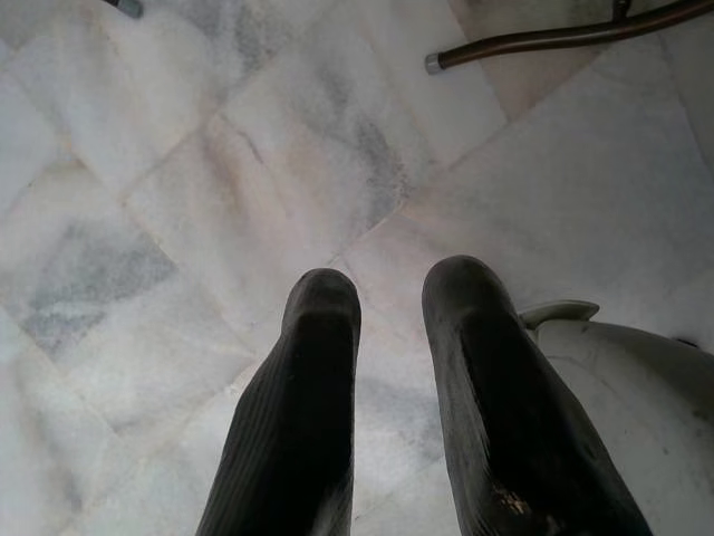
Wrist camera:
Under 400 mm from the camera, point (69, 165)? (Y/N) N.
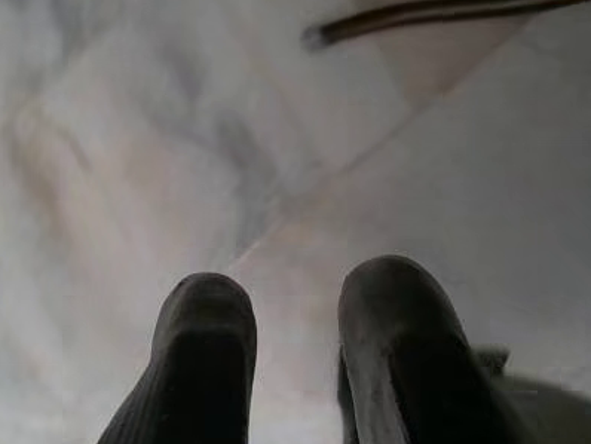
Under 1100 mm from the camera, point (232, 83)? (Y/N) Y.
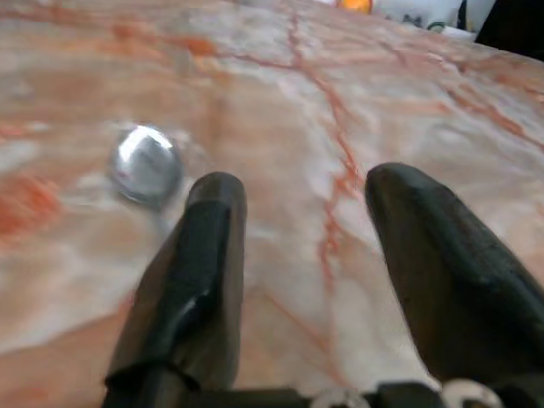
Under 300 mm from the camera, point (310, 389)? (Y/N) Y.
